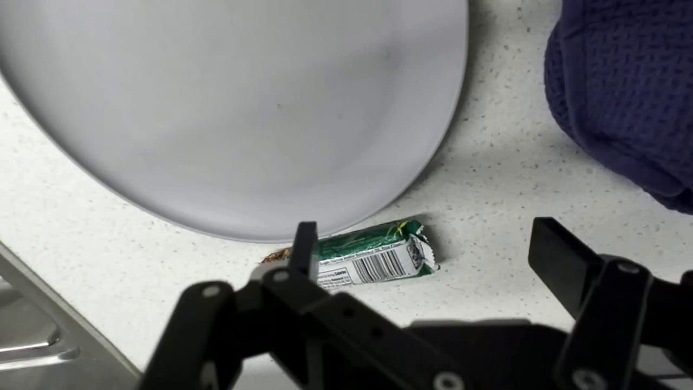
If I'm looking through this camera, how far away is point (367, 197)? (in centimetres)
25.7cm
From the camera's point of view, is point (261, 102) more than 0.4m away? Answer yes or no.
No
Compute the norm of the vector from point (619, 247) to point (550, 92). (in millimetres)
148mm
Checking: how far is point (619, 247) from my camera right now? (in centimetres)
27.1cm
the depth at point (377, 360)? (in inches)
3.0in
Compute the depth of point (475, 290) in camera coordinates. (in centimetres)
31.3cm
